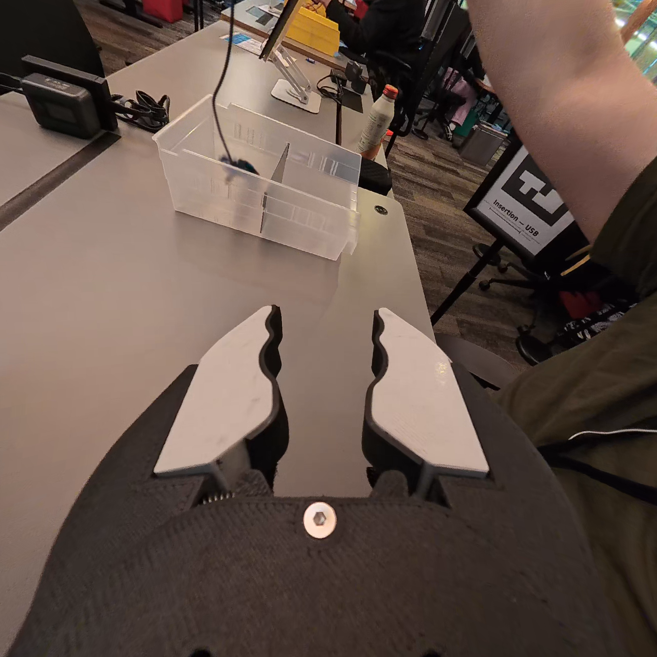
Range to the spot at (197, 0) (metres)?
I'd say 2.247 metres.
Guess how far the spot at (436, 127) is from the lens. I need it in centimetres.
The spot at (436, 127) sits about 409.6 centimetres away.
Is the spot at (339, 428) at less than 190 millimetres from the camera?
No
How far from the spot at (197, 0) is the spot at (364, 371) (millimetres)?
Close to 3499 millimetres.
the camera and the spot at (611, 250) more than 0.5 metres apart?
No
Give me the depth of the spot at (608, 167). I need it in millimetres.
Roughly 268 millimetres from the viewpoint.
